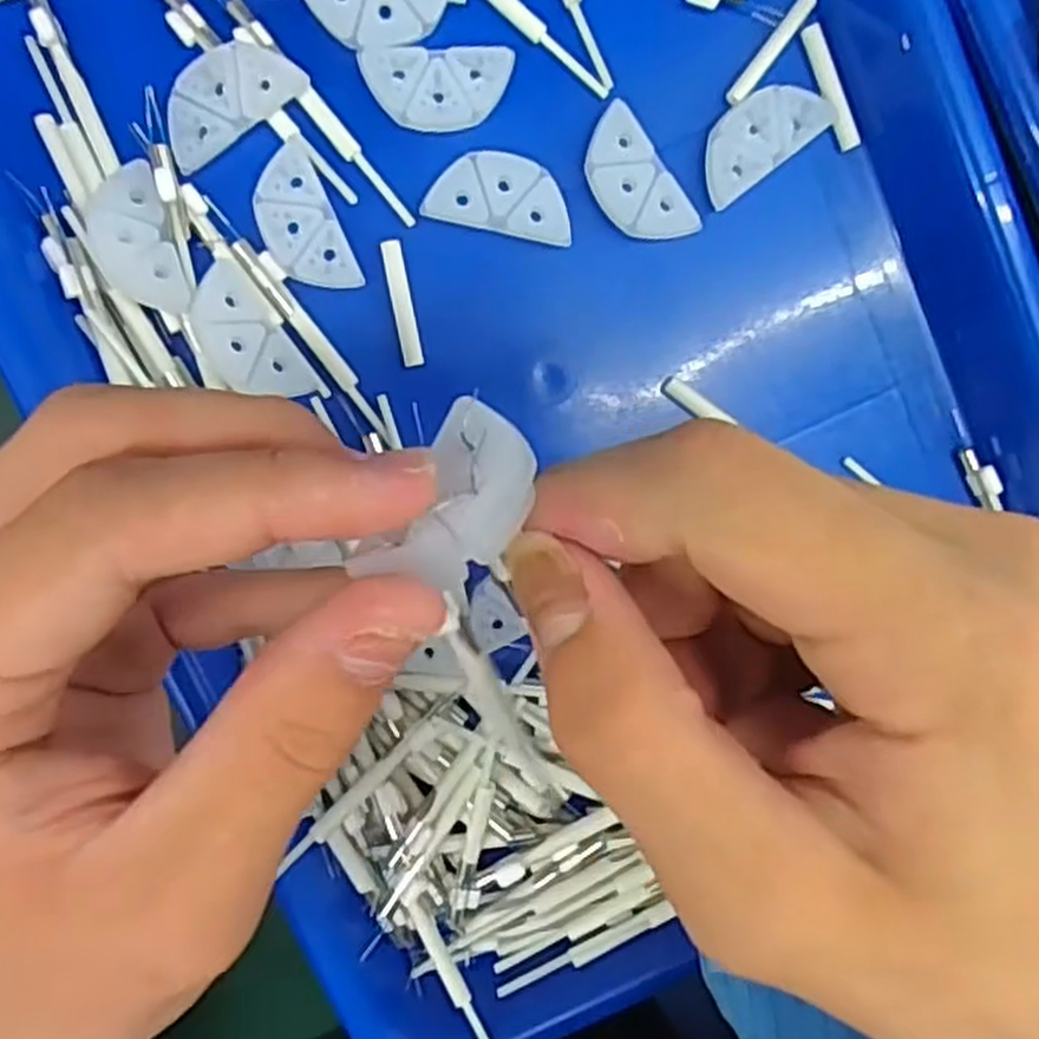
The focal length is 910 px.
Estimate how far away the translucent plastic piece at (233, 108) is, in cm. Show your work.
Endpoints: (176, 162), (302, 70)
Physical span ≈ 4.0 cm
Apparent span = √((302 - 176)² + (162 - 70)²) = 156 px
Depth = focal length × physical span / apparent span = 910 × 4.0 / 156 = 23.3 cm
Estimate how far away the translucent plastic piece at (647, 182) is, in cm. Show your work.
Endpoints: (608, 103), (693, 234)
Physical span ≈ 4.2 cm
Apparent span = √((693 - 608)² + (234 - 103)²) = 156 px
Depth = focal length × physical span / apparent span = 910 × 4.2 / 156 = 24.5 cm
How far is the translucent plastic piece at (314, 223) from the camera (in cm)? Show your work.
Endpoints: (288, 141), (354, 289)
Physical span ≈ 4.2 cm
Apparent span = √((354 - 288)² + (289 - 141)²) = 162 px
Depth = focal length × physical span / apparent span = 910 × 4.2 / 162 = 23.6 cm
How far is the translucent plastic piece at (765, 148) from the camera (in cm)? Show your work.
Endpoints: (708, 193), (828, 101)
Physical span ≈ 4.1 cm
Apparent span = √((828 - 708)² + (193 - 101)²) = 151 px
Depth = focal length × physical span / apparent span = 910 × 4.1 / 151 = 24.7 cm
